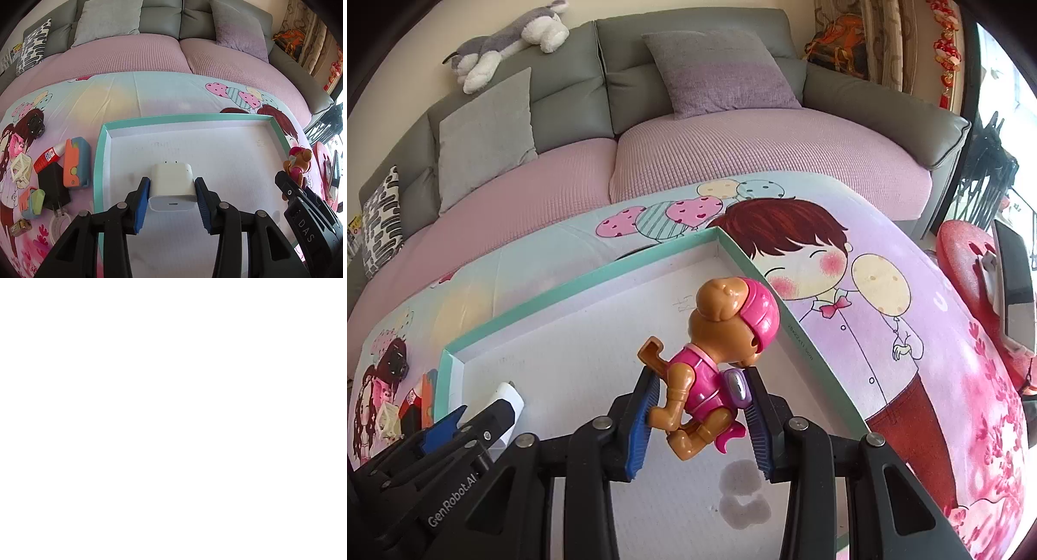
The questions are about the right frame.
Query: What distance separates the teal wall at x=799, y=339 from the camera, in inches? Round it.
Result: 6 inches.
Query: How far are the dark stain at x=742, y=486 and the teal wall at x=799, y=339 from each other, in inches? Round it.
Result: 4 inches.
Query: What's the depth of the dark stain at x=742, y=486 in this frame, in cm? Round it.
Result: 12 centimeters.
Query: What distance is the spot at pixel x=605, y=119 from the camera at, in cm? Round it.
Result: 67 centimeters.
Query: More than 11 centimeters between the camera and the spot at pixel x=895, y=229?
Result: Yes.
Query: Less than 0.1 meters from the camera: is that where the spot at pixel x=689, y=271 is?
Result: No.
